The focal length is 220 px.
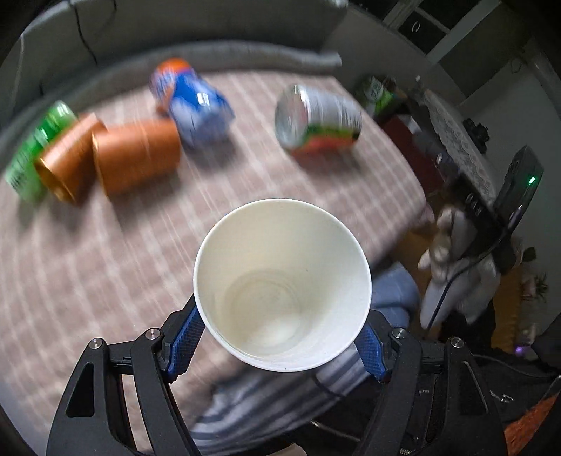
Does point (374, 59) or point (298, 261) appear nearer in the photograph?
point (298, 261)

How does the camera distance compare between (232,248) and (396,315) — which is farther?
(396,315)

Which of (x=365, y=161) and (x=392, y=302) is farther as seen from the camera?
(x=365, y=161)

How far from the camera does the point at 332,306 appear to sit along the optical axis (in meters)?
0.110

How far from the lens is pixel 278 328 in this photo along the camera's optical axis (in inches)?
5.06

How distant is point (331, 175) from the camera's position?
287 millimetres

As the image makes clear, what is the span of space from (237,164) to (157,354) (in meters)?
0.220

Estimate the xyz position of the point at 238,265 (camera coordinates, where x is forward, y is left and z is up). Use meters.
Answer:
(0.123, 0.022, -0.018)

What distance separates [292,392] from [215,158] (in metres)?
0.273

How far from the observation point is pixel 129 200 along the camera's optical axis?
0.188 m

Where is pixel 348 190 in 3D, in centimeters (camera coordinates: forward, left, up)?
(28.8, -10.1, 5.9)

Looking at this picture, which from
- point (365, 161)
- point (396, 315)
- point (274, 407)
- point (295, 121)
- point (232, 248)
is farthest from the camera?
point (365, 161)

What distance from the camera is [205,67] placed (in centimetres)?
26.6

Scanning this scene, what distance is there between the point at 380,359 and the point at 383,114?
0.841 metres

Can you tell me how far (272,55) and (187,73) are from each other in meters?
0.202

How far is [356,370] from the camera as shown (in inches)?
8.16

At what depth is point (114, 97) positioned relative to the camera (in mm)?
210

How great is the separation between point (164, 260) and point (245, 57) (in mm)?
352

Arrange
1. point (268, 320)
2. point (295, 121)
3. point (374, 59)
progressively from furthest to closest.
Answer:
point (374, 59) > point (295, 121) > point (268, 320)

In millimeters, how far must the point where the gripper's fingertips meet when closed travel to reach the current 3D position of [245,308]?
24

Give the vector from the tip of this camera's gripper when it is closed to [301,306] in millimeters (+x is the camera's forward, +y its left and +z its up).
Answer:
(1, -16, -12)

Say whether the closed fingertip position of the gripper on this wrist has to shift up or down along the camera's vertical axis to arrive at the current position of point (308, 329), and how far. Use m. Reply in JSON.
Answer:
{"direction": "down", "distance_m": 0.024}

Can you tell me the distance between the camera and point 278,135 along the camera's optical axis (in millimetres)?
274

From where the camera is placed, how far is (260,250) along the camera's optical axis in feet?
0.404

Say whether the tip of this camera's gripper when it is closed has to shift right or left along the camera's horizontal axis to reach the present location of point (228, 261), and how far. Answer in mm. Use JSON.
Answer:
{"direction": "left", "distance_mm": 25}

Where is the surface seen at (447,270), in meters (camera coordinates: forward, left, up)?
(0.186, -0.195, -0.042)

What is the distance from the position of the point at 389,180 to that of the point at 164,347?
15.22 inches
